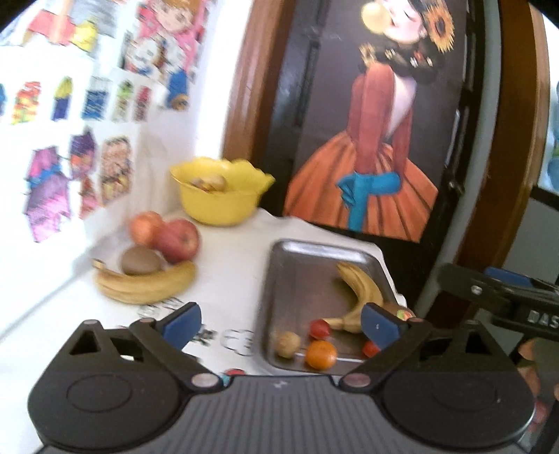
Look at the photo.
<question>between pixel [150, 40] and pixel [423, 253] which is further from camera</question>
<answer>Pixel [423, 253].</answer>
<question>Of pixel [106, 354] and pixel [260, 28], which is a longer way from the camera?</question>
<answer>Pixel [260, 28].</answer>
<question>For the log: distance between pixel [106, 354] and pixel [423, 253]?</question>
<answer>122.0 cm.</answer>
